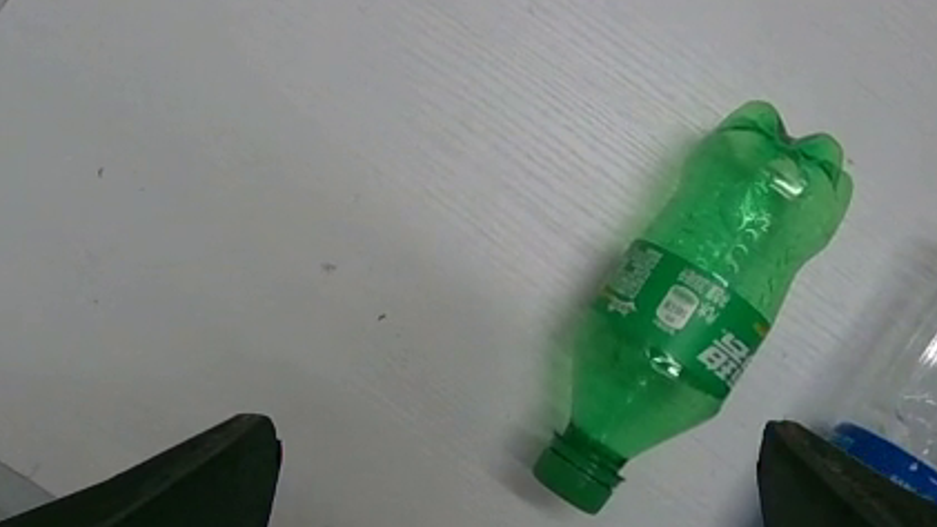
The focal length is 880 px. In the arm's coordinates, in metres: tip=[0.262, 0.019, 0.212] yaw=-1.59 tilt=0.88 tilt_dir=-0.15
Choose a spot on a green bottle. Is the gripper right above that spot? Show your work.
Green bottle: at (706, 310)
Spot straight below the gripper: (455, 375)
Offset right in the picture ≈ 0.083 m
Offset up in the picture ≈ 0.025 m
Picture right, in the arm's axes = (cos(yaw), sin(yaw)) = (cos(-1.59), sin(-1.59)) = (-0.019, -1.000)
Picture up, in the arm's axes = (-sin(yaw), cos(yaw)) = (1.000, -0.019)
Move = offset right * picture right + offset up * picture up = 0.083 * (-0.019, -1.000) + 0.025 * (1.000, -0.019) = (0.023, -0.083) m
Goal = tip + move = (0.262, 0.019) + (0.023, -0.083) = (0.285, -0.064) m
Length of the move = sqrt(0.023^2 + (-0.083)^2) = 0.086 m
Lined up (within 0.02 m)? 0.086 >= 0.02, so no
